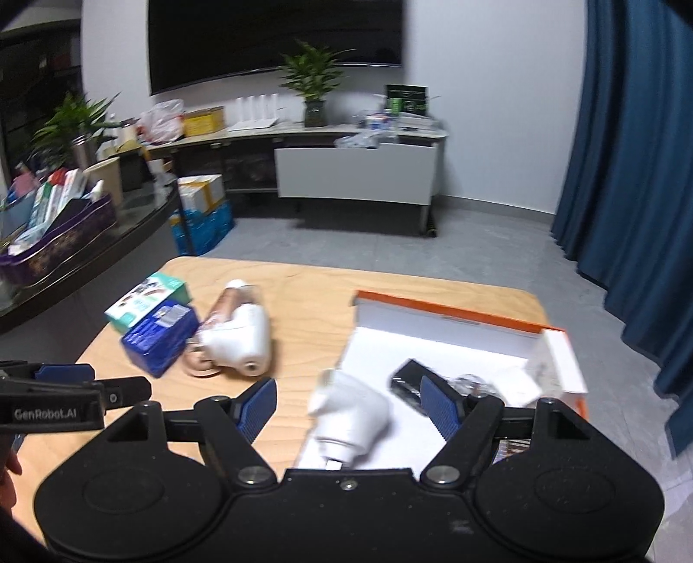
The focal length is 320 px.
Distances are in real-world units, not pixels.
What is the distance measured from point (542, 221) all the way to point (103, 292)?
195.2cm

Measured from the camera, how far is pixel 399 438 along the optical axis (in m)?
0.244

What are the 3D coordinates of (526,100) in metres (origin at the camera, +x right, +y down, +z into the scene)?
(0.869, -1.001, 1.175)

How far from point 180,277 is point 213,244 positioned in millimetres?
952

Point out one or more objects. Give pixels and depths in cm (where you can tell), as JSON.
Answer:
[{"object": "dark blue curtain", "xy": [637, 173]}, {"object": "white fitting", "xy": [351, 418], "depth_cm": 21.9}, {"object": "potted plant", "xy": [313, 85], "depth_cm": 113.7}, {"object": "wall-mounted screen", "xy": [277, 39], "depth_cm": 114.2}]

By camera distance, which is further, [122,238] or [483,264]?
[483,264]

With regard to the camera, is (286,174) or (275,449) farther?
(286,174)

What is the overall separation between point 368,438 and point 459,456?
0.172 m

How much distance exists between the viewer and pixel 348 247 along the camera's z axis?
128.9 centimetres

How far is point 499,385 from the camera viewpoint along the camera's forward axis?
10.13 inches

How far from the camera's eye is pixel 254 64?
1.232 m

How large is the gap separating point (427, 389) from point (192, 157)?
1.583m

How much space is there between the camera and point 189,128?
1318 millimetres

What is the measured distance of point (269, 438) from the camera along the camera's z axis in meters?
0.243

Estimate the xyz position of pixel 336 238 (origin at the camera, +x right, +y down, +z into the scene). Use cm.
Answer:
(-5.4, -27.7, 135.0)

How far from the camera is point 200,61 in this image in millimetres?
1219

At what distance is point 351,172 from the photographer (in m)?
1.151

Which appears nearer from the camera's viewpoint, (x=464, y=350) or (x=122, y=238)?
(x=464, y=350)
